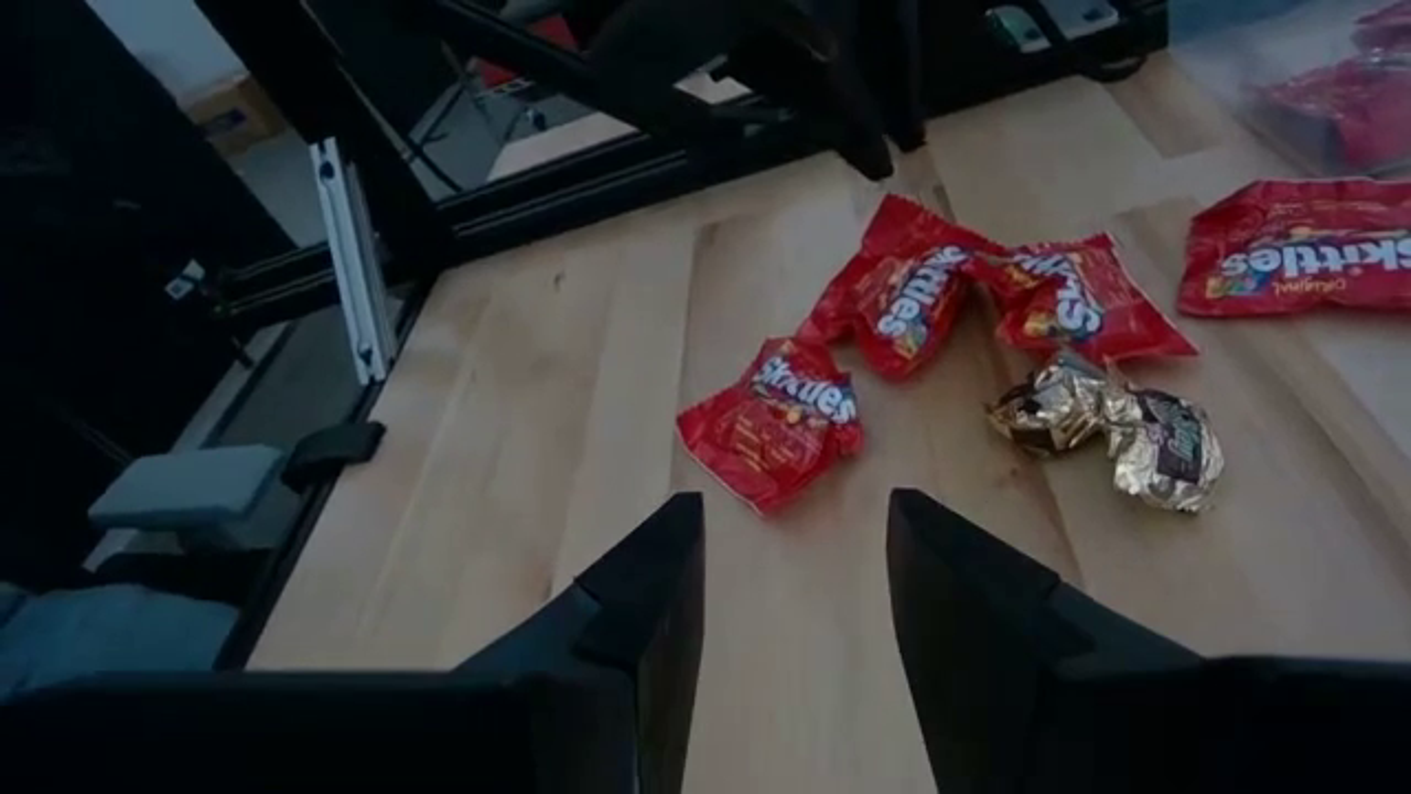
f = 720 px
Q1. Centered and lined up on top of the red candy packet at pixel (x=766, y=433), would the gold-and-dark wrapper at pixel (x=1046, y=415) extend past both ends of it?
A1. No.

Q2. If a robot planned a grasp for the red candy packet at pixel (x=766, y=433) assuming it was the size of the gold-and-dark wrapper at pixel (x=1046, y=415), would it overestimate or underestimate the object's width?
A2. Underestimate.

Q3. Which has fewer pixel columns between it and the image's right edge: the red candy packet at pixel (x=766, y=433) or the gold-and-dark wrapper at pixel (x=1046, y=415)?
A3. The gold-and-dark wrapper.

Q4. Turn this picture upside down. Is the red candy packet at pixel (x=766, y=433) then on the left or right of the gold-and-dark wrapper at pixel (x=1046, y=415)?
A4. Right.

